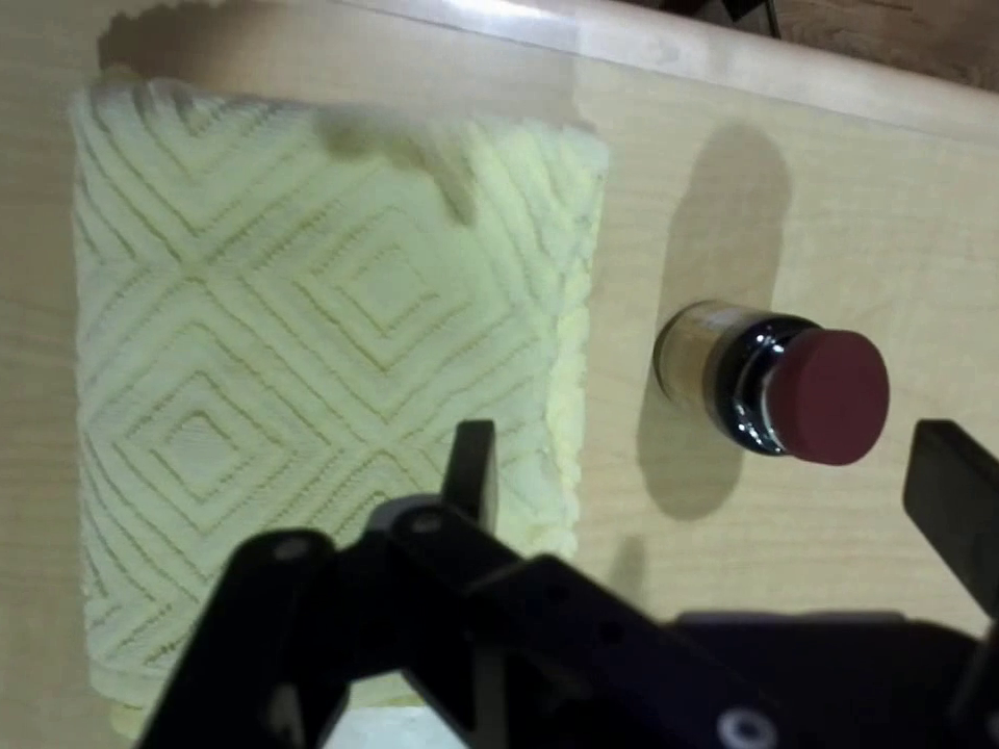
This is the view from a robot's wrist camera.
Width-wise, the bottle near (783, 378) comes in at 4.3 cm.
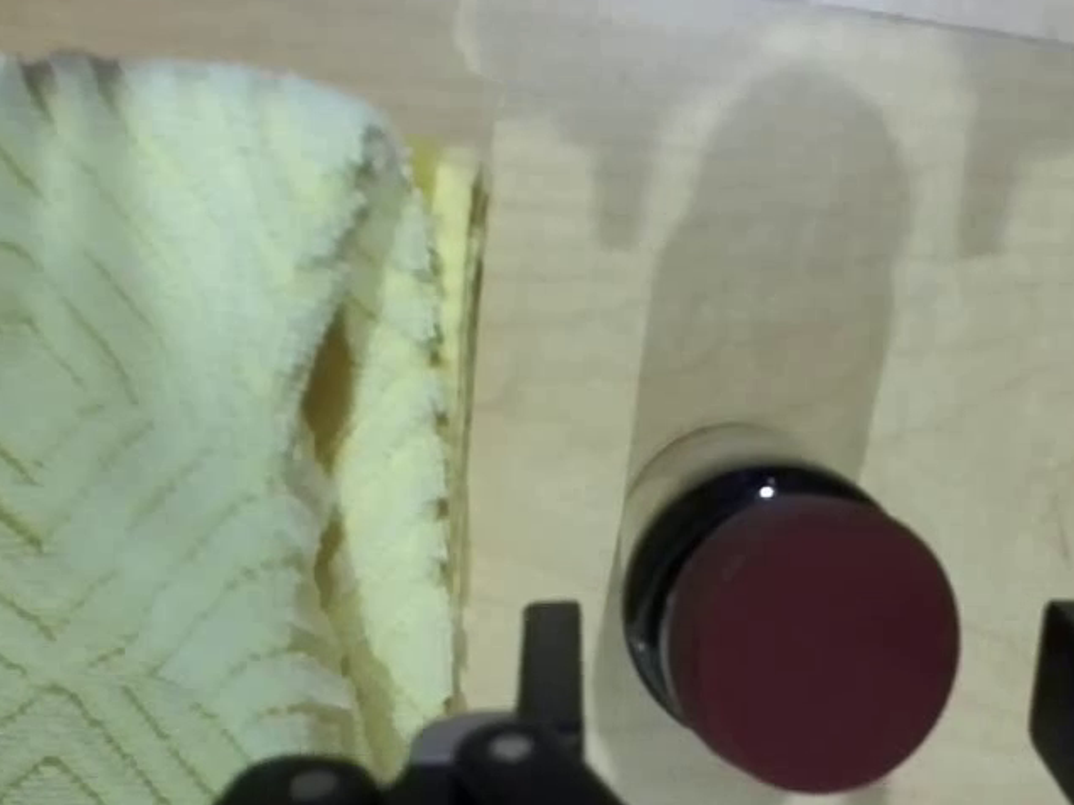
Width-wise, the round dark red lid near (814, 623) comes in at 3.9 cm.
